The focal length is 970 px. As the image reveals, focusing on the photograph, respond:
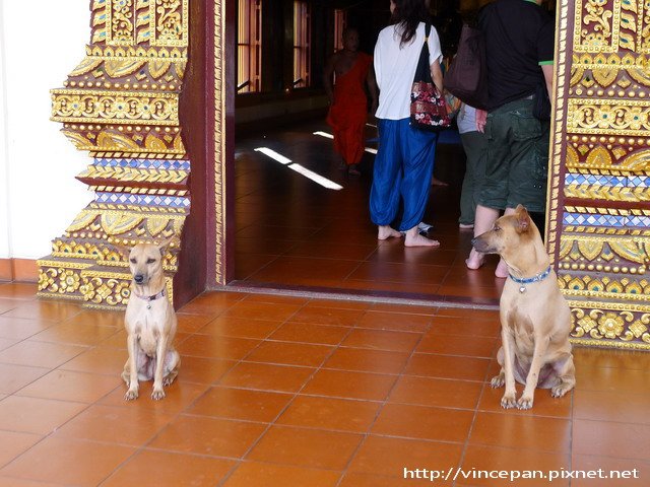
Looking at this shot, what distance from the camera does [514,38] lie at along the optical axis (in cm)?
572

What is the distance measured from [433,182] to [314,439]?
6.75m

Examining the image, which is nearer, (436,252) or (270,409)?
(270,409)

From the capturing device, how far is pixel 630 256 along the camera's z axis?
4941mm

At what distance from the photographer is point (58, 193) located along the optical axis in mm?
6027

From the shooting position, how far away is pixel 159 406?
410 centimetres

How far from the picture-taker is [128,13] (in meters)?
5.46

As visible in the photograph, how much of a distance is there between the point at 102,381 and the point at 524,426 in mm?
1888

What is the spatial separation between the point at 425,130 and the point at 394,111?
29cm

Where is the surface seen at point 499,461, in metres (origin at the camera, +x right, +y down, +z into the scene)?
(0.64, 0.81, 3.58)

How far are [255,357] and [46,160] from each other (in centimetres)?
216

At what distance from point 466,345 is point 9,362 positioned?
2260 mm

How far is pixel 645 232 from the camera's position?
498 centimetres

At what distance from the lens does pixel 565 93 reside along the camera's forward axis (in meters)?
5.00

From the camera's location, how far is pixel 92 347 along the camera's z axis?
4.91m

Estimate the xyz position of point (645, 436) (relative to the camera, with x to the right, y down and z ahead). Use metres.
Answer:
(1.26, 0.76, 3.82)

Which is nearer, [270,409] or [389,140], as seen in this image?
[270,409]

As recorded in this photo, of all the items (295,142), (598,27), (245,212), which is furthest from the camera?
(295,142)

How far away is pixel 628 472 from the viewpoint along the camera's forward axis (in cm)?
349

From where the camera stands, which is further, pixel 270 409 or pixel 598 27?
pixel 598 27

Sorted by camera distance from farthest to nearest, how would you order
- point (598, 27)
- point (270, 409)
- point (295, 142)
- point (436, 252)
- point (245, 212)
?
point (295, 142), point (245, 212), point (436, 252), point (598, 27), point (270, 409)

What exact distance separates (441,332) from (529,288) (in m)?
1.16

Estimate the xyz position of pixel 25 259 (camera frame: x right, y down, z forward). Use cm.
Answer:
(-190, 10, 615)
